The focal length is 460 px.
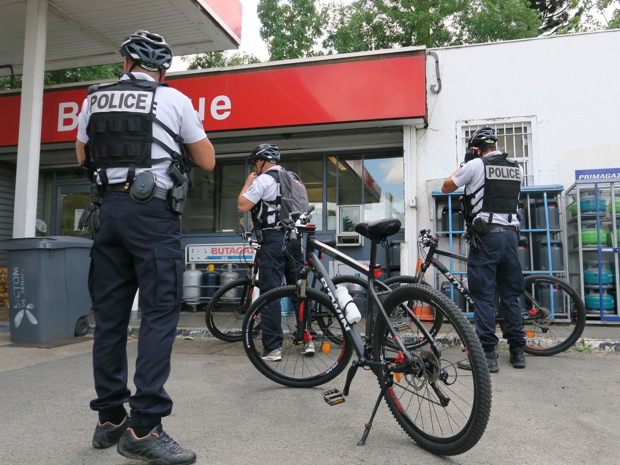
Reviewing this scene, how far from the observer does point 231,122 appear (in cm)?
709

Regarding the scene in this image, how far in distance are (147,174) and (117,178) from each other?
17 centimetres

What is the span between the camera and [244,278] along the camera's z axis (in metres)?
5.28

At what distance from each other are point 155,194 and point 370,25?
21334 millimetres

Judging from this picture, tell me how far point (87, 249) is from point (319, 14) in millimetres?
20095

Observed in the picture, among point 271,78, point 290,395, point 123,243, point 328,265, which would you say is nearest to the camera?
point 123,243

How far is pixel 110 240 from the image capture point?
2.28m

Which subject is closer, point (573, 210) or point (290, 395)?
point (290, 395)

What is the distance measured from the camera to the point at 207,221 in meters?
8.68

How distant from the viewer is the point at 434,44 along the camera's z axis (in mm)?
20172

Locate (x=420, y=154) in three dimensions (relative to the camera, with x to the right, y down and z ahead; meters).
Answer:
(1.72, -1.21, 7.09)

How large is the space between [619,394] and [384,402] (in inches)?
69.2

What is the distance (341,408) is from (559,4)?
86.2 ft

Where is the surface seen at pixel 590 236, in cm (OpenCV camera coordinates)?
(369, 5, 599)

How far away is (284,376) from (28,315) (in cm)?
355

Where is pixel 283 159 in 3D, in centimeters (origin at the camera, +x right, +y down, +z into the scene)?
(-49, -134, 834)

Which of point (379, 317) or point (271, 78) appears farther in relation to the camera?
point (271, 78)

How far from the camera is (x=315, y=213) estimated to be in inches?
317

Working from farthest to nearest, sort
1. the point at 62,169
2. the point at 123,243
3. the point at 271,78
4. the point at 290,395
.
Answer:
the point at 62,169 → the point at 271,78 → the point at 290,395 → the point at 123,243

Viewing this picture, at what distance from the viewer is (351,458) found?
225 cm

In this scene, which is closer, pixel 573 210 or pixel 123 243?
pixel 123 243

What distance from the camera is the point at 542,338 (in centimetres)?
480

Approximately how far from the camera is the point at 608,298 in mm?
5887
